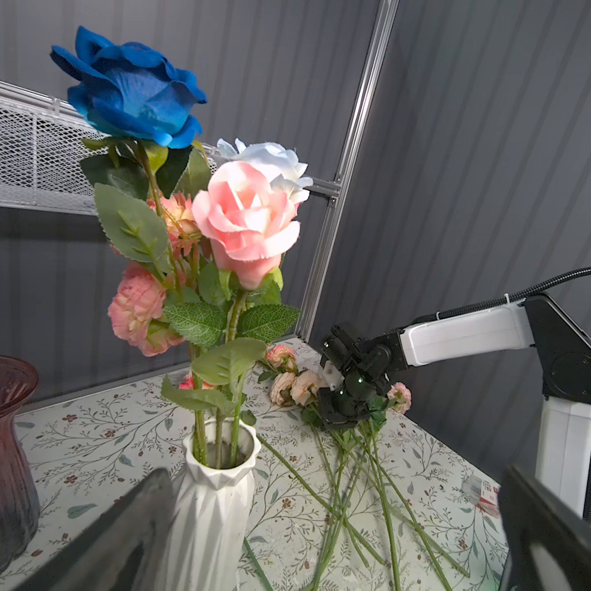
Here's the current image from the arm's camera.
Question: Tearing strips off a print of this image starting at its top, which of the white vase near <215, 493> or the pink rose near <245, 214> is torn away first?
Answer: the pink rose

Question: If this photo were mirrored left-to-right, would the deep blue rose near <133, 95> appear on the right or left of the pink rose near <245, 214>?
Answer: right

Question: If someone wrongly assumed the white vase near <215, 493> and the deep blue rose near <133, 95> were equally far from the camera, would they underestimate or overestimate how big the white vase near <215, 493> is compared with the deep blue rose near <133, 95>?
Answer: underestimate

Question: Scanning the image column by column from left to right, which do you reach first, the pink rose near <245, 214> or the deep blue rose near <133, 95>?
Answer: the deep blue rose

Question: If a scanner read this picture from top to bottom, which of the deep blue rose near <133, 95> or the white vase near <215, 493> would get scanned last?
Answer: the white vase

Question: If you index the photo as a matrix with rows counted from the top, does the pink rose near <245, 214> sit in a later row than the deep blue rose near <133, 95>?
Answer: yes

